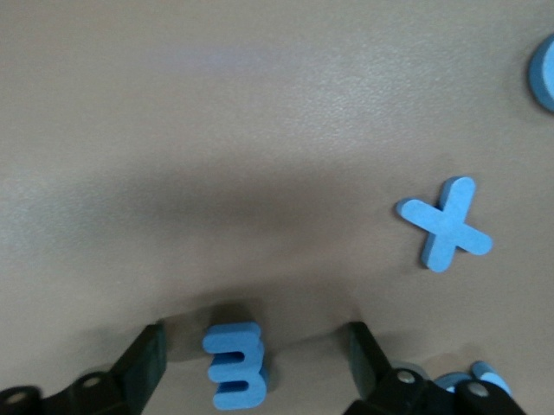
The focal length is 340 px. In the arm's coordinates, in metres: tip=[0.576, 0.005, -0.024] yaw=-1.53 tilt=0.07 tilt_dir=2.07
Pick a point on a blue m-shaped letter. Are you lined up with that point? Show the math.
Blue m-shaped letter: at (235, 365)
Spot straight below the gripper: (256, 330)
Offset right in the picture ~ -0.005 m
Offset up in the picture ~ -0.002 m
Picture right, in the arm's axes = (cos(yaw), sin(yaw)) = (cos(-1.53), sin(-1.53)) = (0.041, -0.999)
Picture up, in the arm's axes = (-sin(yaw), cos(yaw)) = (0.999, 0.041)
Move = offset right * picture right + offset up * picture up = -0.005 * (0.041, -0.999) + (-0.002) * (0.999, 0.041) = (-0.002, 0.005) m
Target = tip + move = (0.576, 0.005) + (-0.002, 0.005) = (0.574, 0.010) m
Length of the move = sqrt((-0.002)**2 + 0.005**2) = 0.005 m
Lined up (within 0.02 m)? 0.005 < 0.02, so yes
